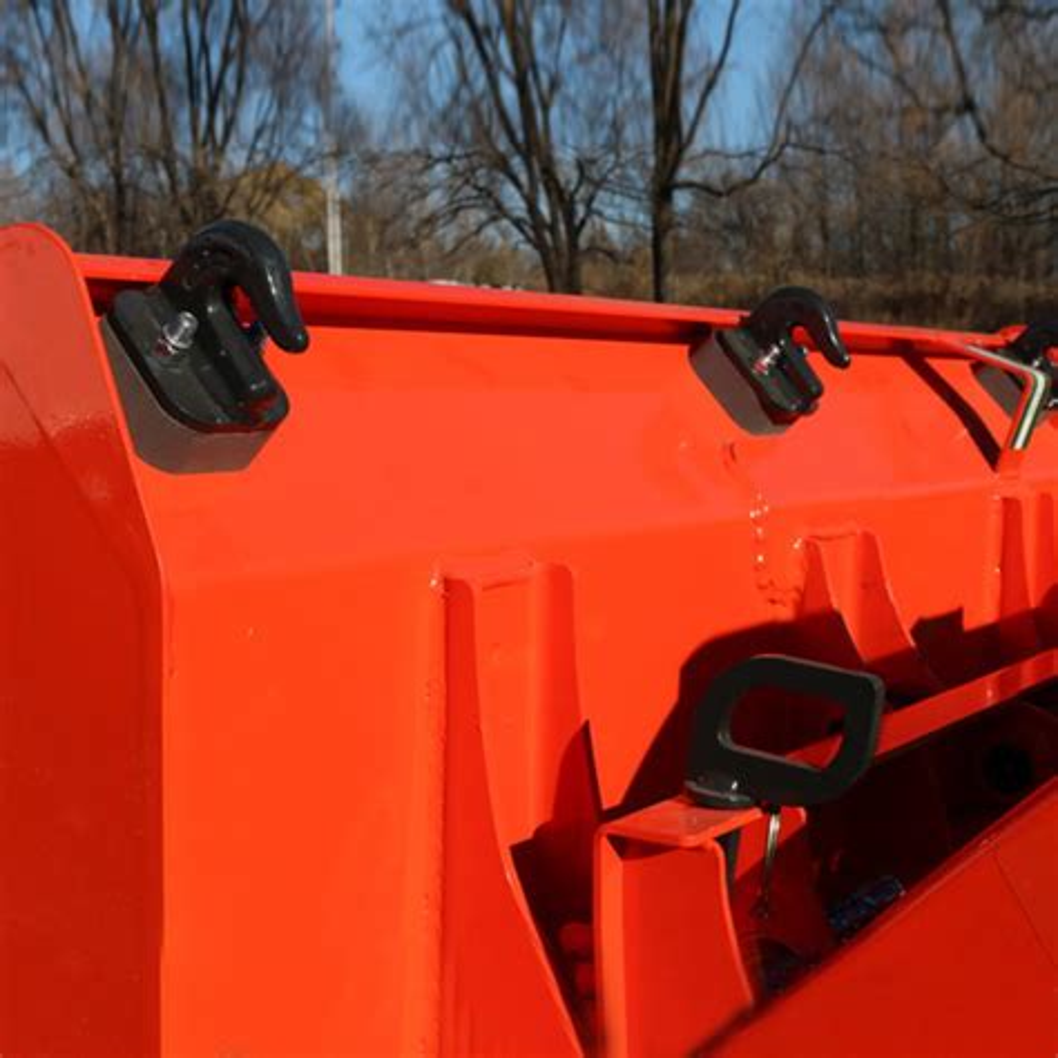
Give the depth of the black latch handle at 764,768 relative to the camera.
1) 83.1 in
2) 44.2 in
2)
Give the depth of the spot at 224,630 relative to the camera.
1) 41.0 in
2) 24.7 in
1)
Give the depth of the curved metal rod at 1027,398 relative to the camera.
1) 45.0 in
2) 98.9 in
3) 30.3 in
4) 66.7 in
4)
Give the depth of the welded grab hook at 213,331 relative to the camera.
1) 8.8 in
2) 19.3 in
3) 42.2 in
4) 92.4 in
3)
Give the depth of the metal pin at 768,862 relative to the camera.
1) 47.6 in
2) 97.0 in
1)
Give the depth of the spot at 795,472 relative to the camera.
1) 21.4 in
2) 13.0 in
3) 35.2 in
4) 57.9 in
4)
